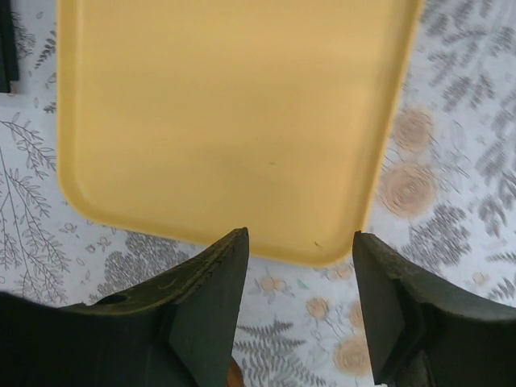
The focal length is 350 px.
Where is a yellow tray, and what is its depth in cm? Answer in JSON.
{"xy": [228, 96], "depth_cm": 23.4}
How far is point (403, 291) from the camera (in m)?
0.082
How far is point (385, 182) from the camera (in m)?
0.247
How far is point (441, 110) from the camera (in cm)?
23.2
